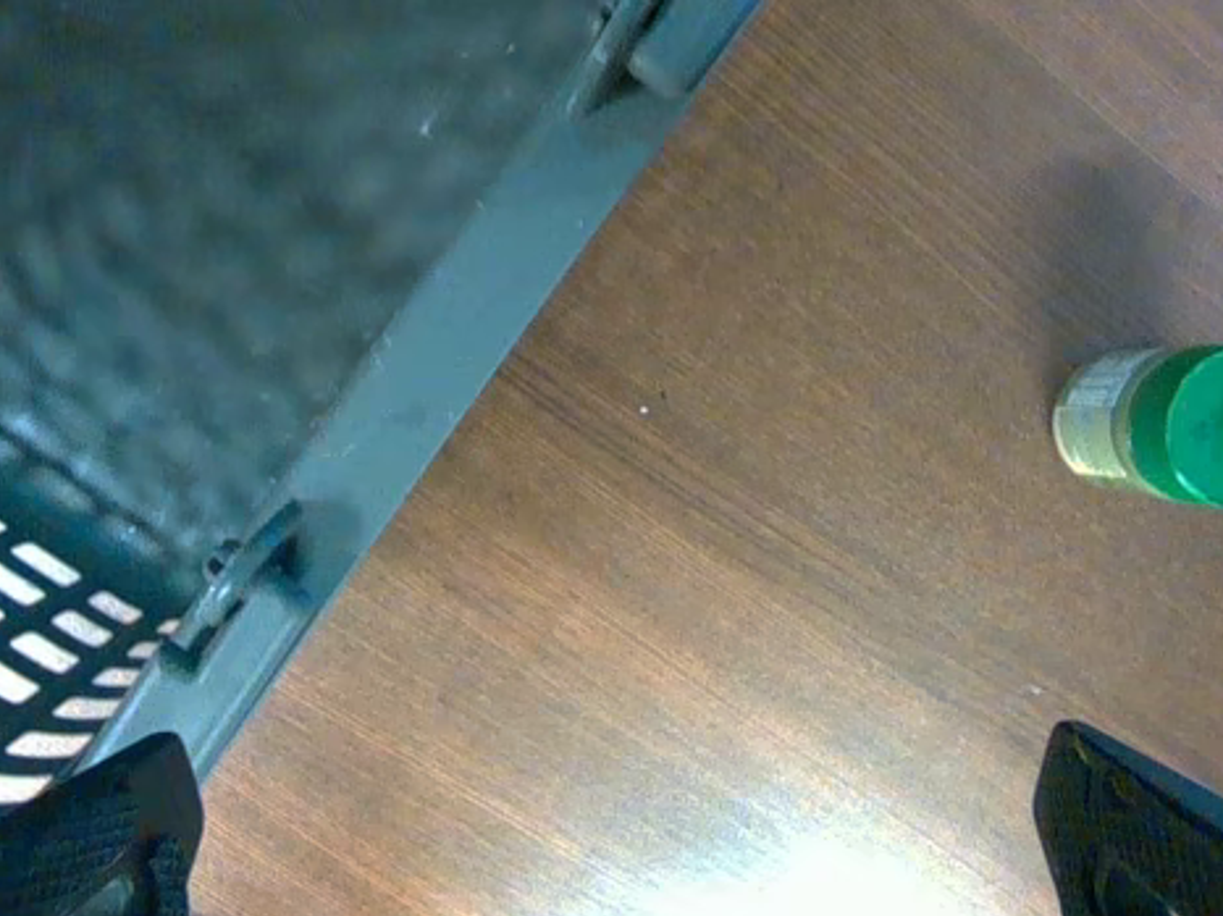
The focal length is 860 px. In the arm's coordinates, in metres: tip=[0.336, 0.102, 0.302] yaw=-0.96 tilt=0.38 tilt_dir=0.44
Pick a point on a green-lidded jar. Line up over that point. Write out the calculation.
Green-lidded jar: pixel (1184, 423)
Spot straight below the gripper: (577, 493)
Offset right in the image ≈ 0.241 m
Offset up in the image ≈ 0.037 m
Image right, in the arm's axes = (cos(yaw), sin(yaw)) = (cos(-0.96), sin(-0.96)) = (0.574, -0.819)
Image up, in the arm's axes = (-sin(yaw), cos(yaw)) = (0.819, 0.574)
Move = offset right · image right + offset up · image up = 0.241 · (0.574, -0.819) + 0.037 · (0.819, 0.574) = (0.169, -0.176) m
New position = tip + move = (0.336, 0.102) + (0.169, -0.176) = (0.505, -0.074) m
Distance to move = √(0.169² + (-0.176)²) = 0.244 m
Lined up before moving (within 0.02 m)? 0.244 ≥ 0.02, so no
